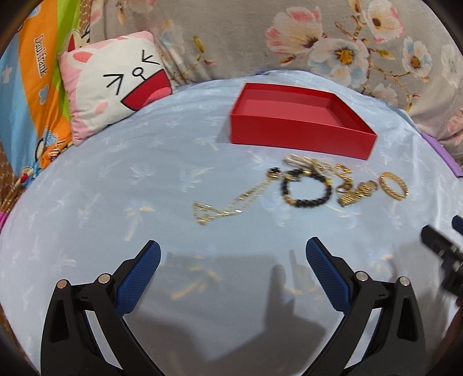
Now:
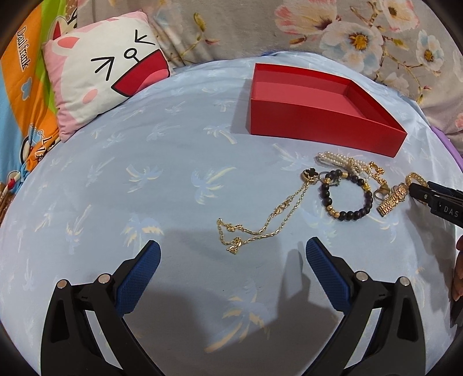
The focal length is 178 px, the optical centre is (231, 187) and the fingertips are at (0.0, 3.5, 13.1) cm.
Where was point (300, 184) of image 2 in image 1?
[264, 179]
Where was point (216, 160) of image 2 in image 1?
[200, 162]
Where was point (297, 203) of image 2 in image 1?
[258, 192]
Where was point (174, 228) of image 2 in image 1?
[162, 208]
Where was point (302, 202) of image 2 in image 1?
[264, 192]
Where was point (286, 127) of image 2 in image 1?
[264, 137]
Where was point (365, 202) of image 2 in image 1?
[325, 194]
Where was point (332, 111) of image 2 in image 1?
[307, 122]
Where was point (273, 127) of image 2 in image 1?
[252, 137]
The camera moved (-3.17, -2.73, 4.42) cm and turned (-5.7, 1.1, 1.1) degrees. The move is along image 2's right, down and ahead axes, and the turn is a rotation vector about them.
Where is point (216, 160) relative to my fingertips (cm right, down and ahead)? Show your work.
Same point in image 1: (200, 162)
Lens distortion: small
Without the rotation = (200, 162) rotated by (5.7, -1.1, -1.1) degrees = (195, 144)
Shift in x = 195 - 216 = -21 px
Pixels from centre = 195 - 231 = -36 px
Depth = (focal length · move right - pixels from centre · move ahead) / shift = (178 · (-3.17) - (-36) · 4.42) / (-21) = (-564.26 - (-159.12)) / (-21) = -405.14 / (-21) = 19.3 cm
Right of the camera = (x - centre x) · depth / focal length = (216 - 231) · 19.3 / 178 = -1.6 cm
Down from the camera = (y - centre y) · depth / focal length = (160 - 187) · 19.3 / 178 = -2.9 cm
Offset = (right, down, depth) - fingertips = (-1.6, -2.9, 19.3) - (0.0, 3.5, 13.1) = (-1.6, -6.4, 6.2) cm
If I closed now, would that point be between the fingertips? no
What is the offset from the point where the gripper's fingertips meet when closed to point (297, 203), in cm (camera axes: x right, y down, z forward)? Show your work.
Same point in image 1: (258, 192)
Lens distortion: small
Without the rotation = (258, 192) rotated by (5.7, -1.1, -1.1) degrees = (254, 174)
Shift in x = 254 - 297 = -43 px
Pixels from centre = 254 - 231 = 23 px
Depth = (focal length · move right - pixels from centre · move ahead) / shift = (178 · (-3.17) - 23 · 4.42) / (-43) = (-564.26 - 101.66) / (-43) = -665.92 / (-43) = 15.5 cm
Right of the camera ≈ 6.0 cm
Down from the camera ≈ 1.4 cm
Offset = (right, down, depth) - fingertips = (6.0, 1.4, 15.5) - (0.0, 3.5, 13.1) = (6.0, -2.1, 2.4) cm
If I closed now, would that point be between the fingertips? no
